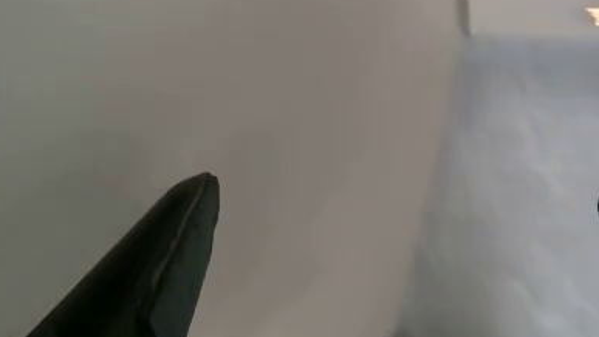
Input: So how far away from us is the spot at pixel 465,187 in this picture?
Output: 69.3 centimetres.
Input: For this image, determine the depth of the spot at pixel 508,218.
Output: 66.5 centimetres.
Input: does the spot at pixel 424,251 exceed 200 centimetres in distance from the camera
Output: No.
Input: What's the depth to the spot at pixel 489,232?
Output: 67.1 centimetres.
Input: Camera-to-spot at pixel 483,96 range?
Output: 70.8 centimetres.
Input: How far do you reckon the spot at pixel 424,251 is from the spot at pixel 483,96?
Output: 23.8 centimetres.
